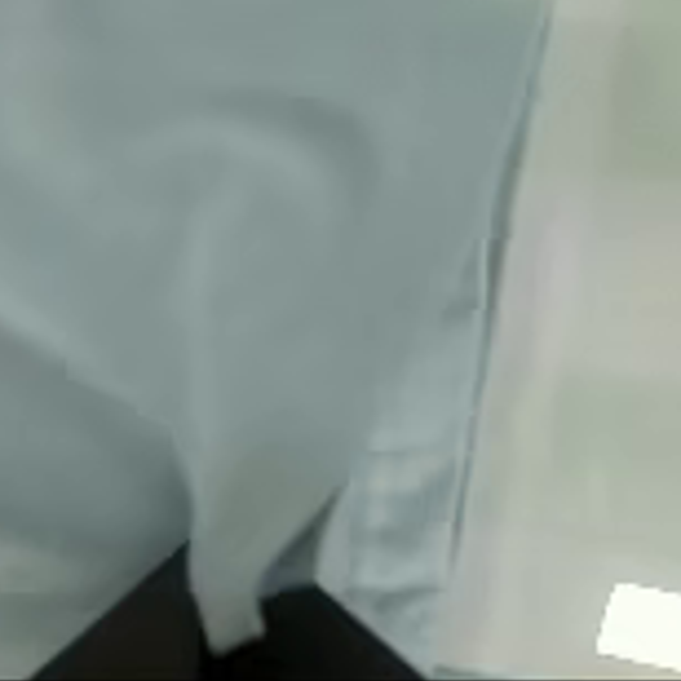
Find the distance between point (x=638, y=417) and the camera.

About 0.22 meters from the camera.

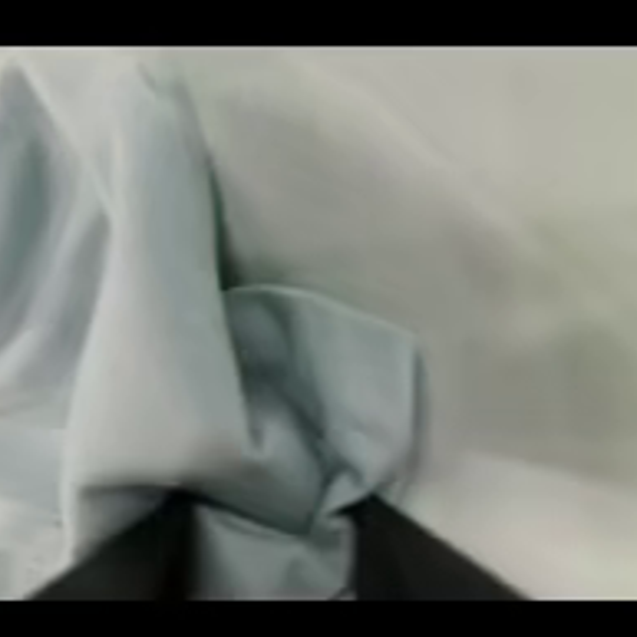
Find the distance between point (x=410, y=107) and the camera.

About 0.16 meters from the camera.

